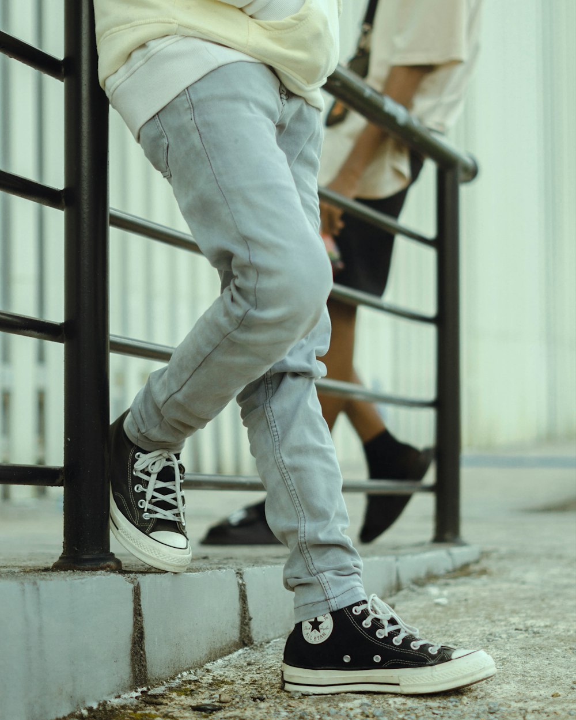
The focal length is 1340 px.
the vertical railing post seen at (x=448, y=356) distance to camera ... 3.23 meters
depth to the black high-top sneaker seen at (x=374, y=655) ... 1.88 meters
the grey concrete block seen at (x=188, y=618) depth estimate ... 1.99 meters
